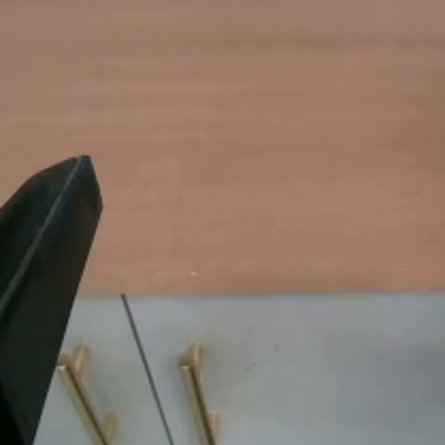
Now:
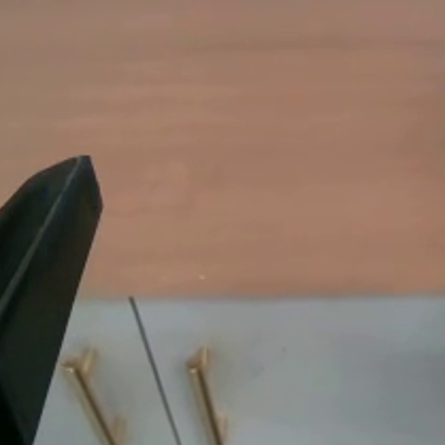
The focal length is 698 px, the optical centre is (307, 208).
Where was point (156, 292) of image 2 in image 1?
[149, 289]
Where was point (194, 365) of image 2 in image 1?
[186, 362]
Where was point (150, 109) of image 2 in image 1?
[143, 106]
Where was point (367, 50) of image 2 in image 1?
[360, 47]
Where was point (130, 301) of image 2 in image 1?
[122, 298]
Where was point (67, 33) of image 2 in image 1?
[59, 29]
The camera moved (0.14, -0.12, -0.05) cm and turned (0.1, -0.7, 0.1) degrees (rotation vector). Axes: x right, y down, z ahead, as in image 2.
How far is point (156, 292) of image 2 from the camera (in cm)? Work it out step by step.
Same point in image 1: (149, 289)
Lens distortion: small
With the camera's turn undone = (149, 289) rotated by (-0.1, 0.7, -0.1) degrees = (158, 290)
Parallax in x = 158 - 156 = 2 px, too small to triangulate
Depth: about 39.6 cm
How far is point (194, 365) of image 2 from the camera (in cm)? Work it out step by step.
Same point in image 1: (186, 362)
Lens distortion: small
With the camera's turn undone = (186, 362) rotated by (-0.1, 0.7, -0.1) degrees = (195, 363)
Parallax in y = 363 - 365 = -2 px, too small to triangulate
Depth: about 45.6 cm
